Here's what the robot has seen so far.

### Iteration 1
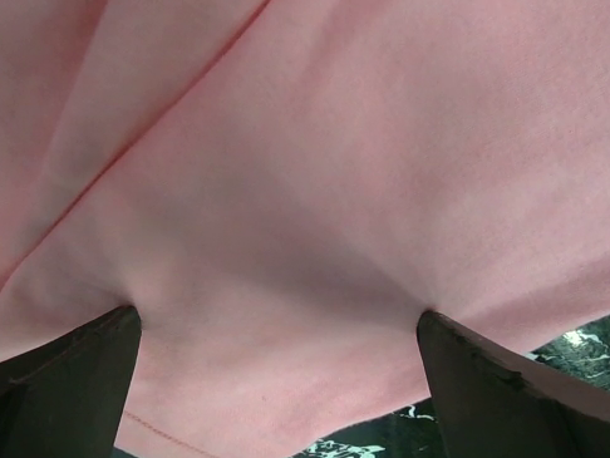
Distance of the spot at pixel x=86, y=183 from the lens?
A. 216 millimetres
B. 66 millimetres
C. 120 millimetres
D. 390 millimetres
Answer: C

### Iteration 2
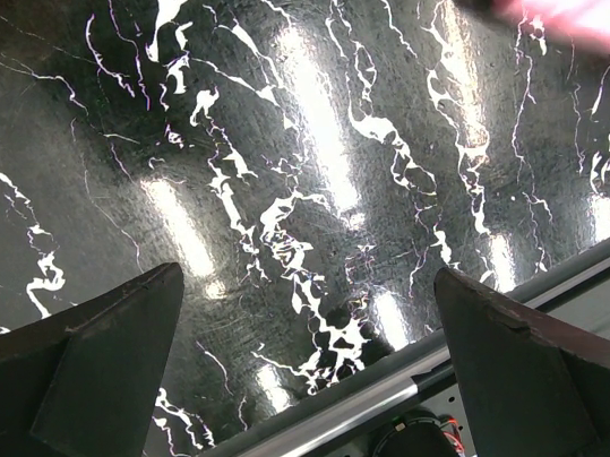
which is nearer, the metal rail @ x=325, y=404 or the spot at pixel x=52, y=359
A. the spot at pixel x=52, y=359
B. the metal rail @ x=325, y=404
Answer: A

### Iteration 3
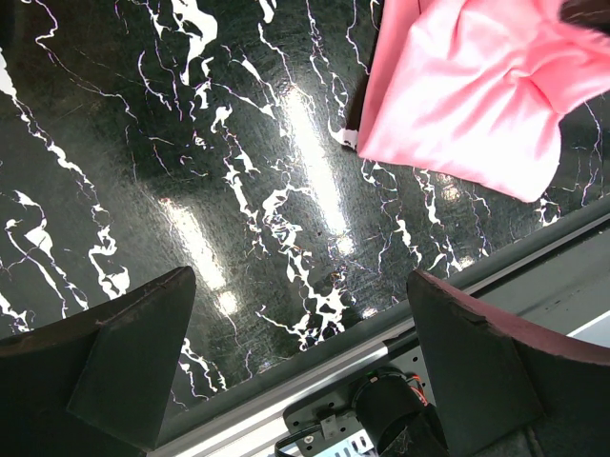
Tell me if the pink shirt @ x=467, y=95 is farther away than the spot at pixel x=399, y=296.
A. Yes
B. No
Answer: B
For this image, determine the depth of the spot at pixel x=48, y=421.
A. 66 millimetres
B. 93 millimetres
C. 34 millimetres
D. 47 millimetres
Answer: A
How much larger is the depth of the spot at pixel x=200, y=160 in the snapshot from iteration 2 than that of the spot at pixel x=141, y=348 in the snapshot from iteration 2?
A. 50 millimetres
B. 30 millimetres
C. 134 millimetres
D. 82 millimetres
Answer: C
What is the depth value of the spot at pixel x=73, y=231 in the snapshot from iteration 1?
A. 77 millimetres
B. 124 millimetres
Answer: B
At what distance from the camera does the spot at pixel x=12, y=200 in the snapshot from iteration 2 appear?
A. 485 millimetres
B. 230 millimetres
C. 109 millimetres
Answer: B
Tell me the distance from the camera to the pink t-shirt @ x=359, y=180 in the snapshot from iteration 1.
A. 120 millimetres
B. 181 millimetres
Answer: A
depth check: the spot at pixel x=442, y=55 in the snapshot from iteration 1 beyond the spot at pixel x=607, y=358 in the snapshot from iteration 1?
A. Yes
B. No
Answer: B
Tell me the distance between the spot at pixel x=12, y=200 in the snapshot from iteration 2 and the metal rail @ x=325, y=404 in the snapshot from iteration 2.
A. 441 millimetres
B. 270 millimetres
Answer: B
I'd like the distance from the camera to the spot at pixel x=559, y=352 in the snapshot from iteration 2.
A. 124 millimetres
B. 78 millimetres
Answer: B
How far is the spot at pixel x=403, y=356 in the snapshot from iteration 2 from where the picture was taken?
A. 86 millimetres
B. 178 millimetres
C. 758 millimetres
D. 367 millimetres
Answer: D
